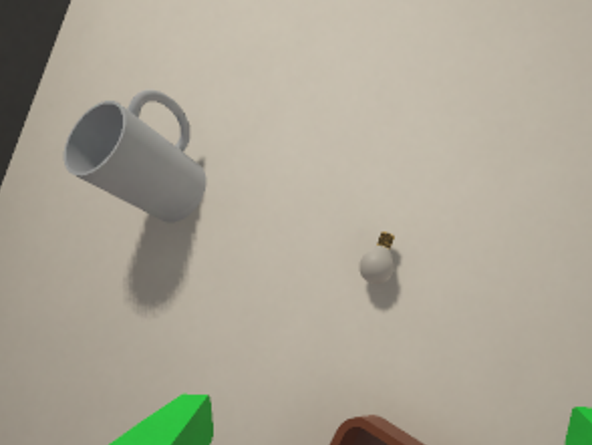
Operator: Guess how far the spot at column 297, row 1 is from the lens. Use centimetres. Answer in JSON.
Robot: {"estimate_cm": 48.7}
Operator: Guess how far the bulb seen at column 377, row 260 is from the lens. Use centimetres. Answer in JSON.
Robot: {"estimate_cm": 28.2}
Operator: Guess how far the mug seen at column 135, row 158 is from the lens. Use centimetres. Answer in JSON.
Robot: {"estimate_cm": 37.1}
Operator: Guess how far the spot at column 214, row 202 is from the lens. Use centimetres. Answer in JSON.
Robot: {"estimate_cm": 42.5}
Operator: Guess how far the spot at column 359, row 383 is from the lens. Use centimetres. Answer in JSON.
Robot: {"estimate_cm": 27.6}
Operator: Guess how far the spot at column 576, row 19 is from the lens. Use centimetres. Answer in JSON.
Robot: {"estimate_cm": 31.2}
